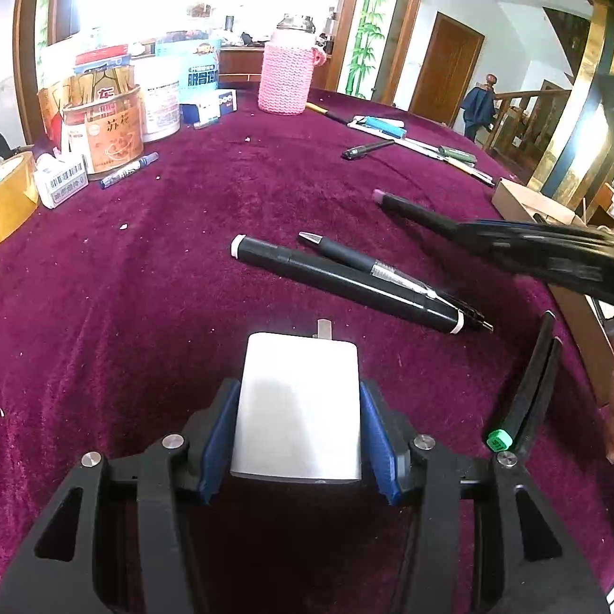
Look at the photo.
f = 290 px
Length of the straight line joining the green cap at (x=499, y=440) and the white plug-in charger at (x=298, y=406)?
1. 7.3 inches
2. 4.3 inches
2
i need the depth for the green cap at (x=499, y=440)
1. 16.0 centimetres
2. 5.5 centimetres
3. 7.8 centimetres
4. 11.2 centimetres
4
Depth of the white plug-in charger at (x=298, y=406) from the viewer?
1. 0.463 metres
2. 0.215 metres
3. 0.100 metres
3
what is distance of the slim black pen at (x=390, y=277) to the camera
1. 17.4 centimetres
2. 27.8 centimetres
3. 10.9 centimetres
1
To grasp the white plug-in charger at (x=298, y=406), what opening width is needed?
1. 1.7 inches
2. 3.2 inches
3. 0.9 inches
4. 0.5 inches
1
